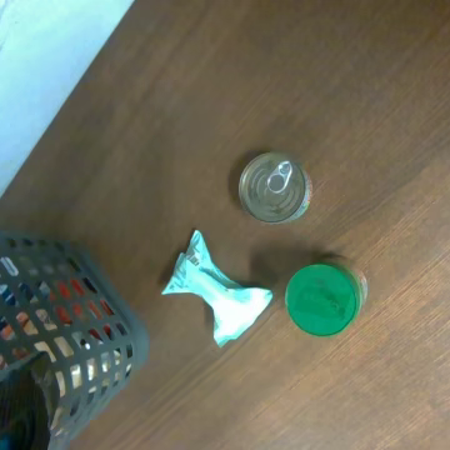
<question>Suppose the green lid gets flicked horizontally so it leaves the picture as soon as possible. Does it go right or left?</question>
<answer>Right</answer>
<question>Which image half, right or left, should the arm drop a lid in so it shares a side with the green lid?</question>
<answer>Right</answer>
